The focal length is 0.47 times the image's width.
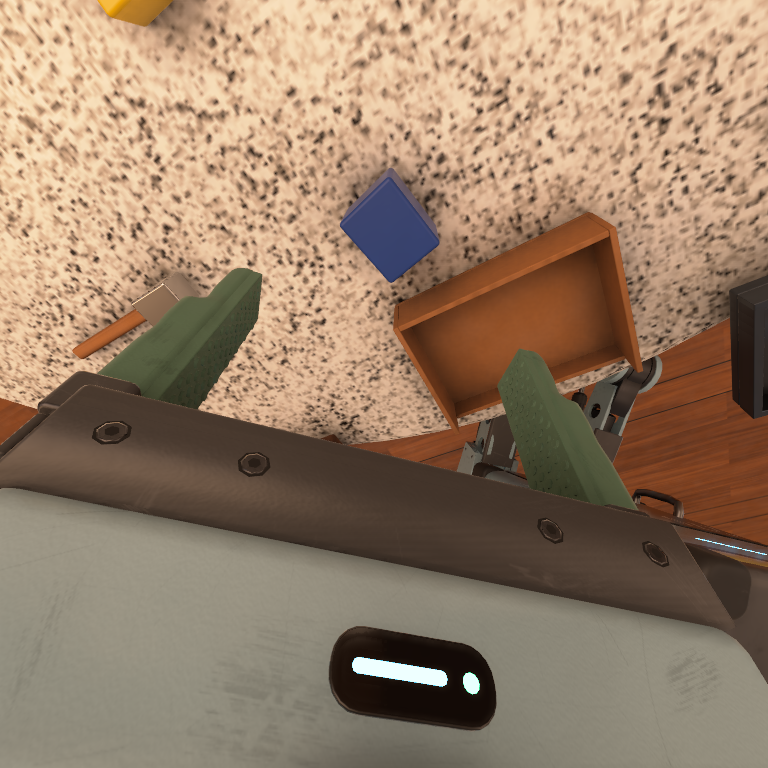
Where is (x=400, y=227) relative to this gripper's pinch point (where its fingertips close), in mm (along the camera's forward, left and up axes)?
(128, -10, 94)

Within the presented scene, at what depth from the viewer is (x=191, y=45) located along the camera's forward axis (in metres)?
0.26

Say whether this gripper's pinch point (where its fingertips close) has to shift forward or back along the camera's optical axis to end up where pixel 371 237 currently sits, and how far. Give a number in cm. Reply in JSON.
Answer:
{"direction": "forward", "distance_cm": 13.3}

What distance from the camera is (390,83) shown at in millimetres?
270

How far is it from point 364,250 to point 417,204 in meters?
0.06

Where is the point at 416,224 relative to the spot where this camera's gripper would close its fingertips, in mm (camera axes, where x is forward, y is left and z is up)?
(126, -21, 96)

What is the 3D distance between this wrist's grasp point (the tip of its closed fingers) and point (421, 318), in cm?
17.6

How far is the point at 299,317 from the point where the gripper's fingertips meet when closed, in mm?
251

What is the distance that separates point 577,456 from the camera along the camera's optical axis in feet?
0.35

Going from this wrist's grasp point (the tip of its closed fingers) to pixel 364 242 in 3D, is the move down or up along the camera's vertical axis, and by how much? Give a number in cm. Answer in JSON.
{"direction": "up", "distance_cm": 8.6}

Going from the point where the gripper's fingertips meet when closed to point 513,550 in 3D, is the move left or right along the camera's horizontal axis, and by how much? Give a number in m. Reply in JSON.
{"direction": "right", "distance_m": 0.018}

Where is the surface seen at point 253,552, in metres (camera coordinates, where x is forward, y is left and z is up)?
(0.048, 0.016, -0.021)

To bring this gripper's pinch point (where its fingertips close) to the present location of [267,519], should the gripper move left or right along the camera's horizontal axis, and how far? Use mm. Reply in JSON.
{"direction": "left", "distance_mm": 18}

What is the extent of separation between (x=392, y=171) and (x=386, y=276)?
0.08 m

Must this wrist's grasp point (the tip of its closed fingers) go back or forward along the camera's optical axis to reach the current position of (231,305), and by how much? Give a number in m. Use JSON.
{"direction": "back", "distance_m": 0.035}

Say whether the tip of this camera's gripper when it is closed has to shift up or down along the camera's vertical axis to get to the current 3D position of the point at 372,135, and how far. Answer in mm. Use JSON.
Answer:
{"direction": "up", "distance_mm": 167}

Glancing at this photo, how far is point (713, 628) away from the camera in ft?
0.20

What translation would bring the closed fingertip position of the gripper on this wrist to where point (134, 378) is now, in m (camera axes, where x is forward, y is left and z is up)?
(-0.070, 0.055, -0.019)

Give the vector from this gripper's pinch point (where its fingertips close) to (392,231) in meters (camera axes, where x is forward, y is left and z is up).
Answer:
(0.130, -0.004, 0.092)

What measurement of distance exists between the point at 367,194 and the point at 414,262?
0.06 meters
